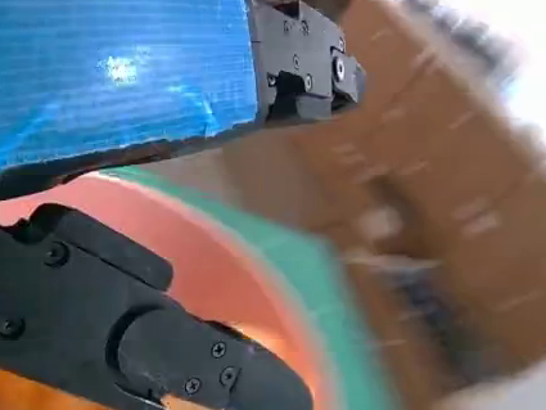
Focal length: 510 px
When pixel [308, 292] and pixel [509, 229] are compared by camera distance, the farther is pixel [509, 229].
For pixel [362, 354] versus pixel [447, 127], closer to the camera is pixel [362, 354].
The straight-line distance between pixel [537, 249] and pixel [362, 354] is 123 centimeters.
As for pixel [460, 151] and pixel [537, 249], the farther away is pixel [460, 151].
The distance from the camera to pixel [486, 237] comes out to 157 centimeters.
distance from pixel [486, 237] to pixel [509, 229] is roughly 7 centimeters
In the real scene, pixel [460, 151] and pixel [447, 127] are separated by 11 centimeters, point to point.
